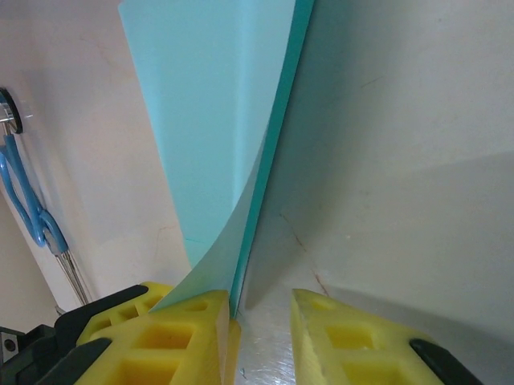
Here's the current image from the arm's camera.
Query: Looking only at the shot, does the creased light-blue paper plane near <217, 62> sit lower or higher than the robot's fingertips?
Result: higher
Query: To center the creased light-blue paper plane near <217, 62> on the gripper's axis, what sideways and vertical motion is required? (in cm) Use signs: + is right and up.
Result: [-1.4, 6.4]
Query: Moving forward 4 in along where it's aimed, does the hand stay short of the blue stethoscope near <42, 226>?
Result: yes
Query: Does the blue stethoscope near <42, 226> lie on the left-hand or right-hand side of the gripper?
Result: left
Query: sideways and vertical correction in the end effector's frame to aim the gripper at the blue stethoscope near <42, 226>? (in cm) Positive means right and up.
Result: [-26.3, -13.6]
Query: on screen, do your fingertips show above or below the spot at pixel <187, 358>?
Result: above
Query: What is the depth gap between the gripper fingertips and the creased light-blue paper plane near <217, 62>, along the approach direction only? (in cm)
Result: 4.3
